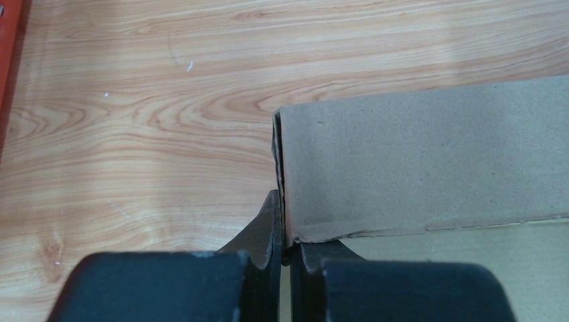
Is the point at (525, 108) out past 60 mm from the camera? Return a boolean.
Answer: true
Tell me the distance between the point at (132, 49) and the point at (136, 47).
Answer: 3 mm
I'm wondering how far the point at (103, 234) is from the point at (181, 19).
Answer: 162 mm
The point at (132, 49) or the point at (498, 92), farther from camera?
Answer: the point at (132, 49)
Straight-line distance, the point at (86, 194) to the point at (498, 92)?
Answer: 237 mm
